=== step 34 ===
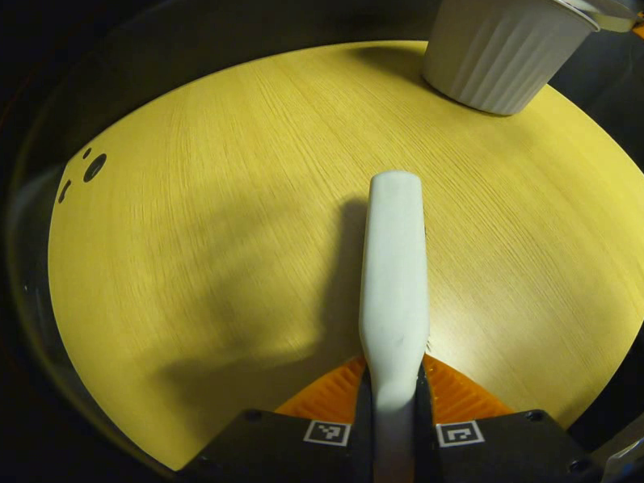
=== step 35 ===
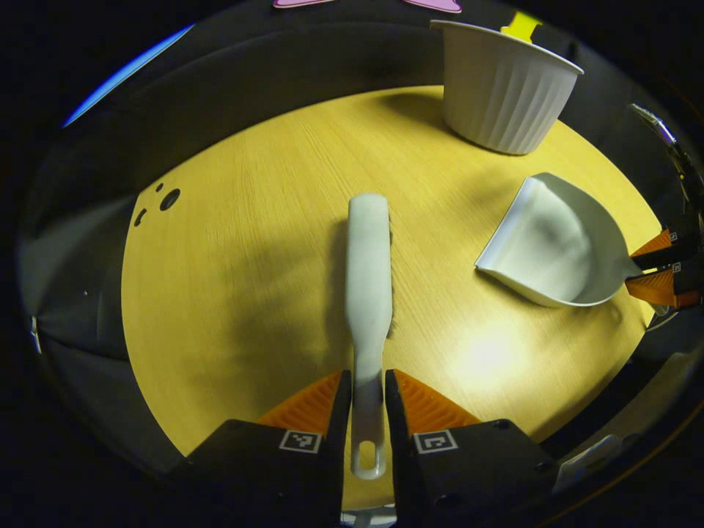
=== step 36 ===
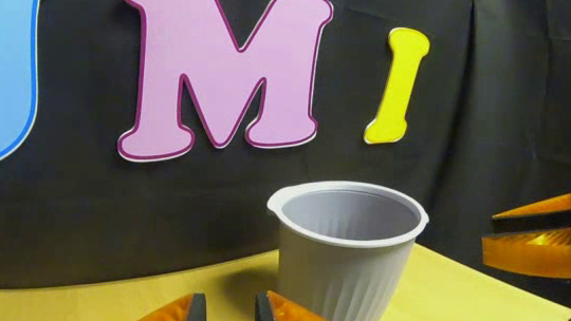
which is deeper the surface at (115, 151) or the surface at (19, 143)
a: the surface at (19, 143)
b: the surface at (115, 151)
b
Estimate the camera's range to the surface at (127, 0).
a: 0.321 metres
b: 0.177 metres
a
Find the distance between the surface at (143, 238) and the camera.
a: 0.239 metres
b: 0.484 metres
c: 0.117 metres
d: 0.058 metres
b
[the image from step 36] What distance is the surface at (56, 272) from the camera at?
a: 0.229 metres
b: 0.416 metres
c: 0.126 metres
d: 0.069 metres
b
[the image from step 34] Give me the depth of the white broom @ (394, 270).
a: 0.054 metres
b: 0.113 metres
b
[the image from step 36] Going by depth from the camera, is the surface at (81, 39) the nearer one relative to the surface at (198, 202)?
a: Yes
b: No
a
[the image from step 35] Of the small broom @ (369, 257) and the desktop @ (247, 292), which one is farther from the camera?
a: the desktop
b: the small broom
a
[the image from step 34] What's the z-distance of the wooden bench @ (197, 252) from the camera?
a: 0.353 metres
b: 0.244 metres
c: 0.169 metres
c
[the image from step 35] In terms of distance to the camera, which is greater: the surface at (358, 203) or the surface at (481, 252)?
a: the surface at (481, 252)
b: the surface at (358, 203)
a
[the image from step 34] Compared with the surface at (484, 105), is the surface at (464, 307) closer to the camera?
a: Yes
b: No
a
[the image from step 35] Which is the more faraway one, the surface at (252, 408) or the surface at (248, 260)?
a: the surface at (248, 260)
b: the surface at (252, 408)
a
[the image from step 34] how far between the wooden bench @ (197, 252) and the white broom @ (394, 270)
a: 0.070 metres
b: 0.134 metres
b
